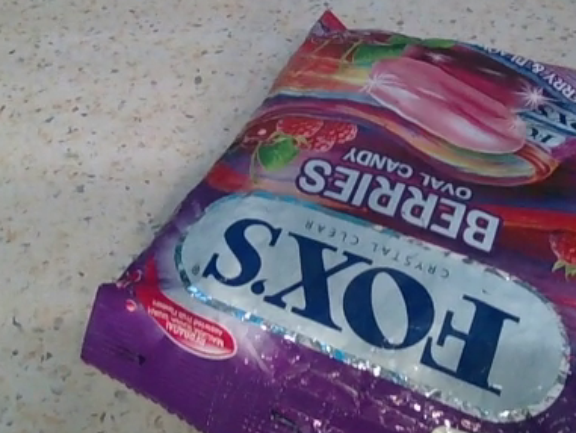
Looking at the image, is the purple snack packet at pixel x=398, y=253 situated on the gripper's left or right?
Right.
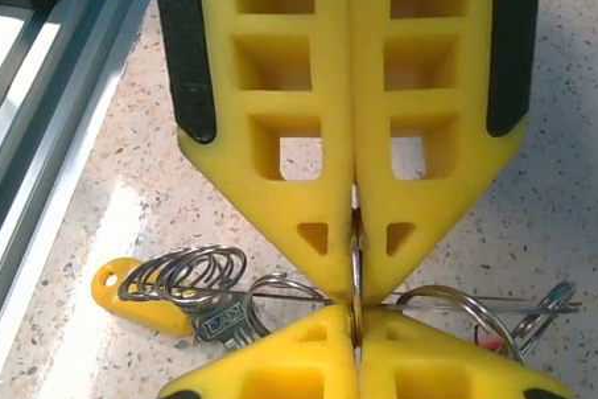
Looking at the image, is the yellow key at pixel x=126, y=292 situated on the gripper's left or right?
Left.
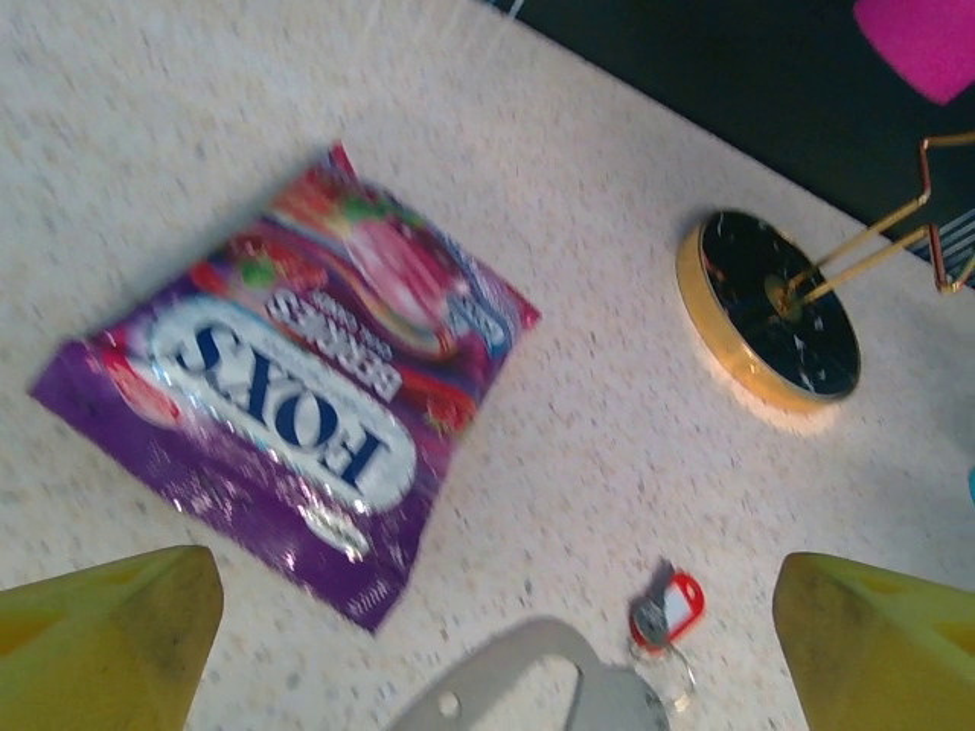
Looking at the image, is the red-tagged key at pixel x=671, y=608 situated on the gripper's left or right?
Right.
